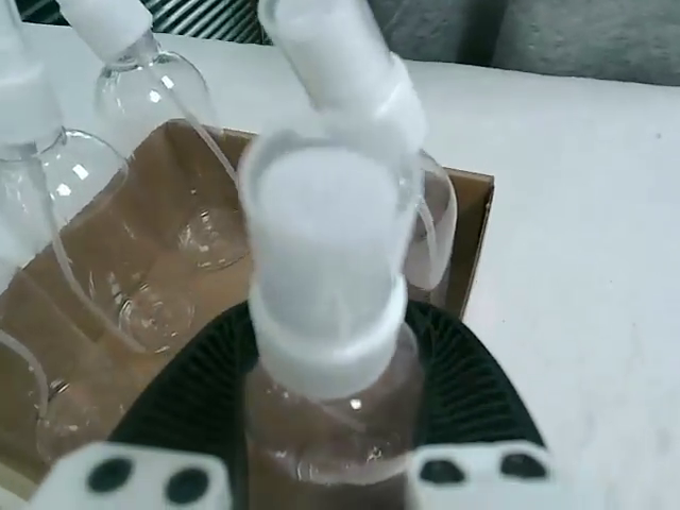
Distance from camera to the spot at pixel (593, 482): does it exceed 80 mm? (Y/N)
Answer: Y
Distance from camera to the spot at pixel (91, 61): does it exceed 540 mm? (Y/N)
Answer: N
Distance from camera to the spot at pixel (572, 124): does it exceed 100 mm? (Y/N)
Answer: Y
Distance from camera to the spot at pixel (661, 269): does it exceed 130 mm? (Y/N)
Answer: Y
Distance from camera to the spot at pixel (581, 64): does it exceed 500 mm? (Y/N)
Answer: N
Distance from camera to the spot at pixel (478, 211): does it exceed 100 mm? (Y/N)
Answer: Y
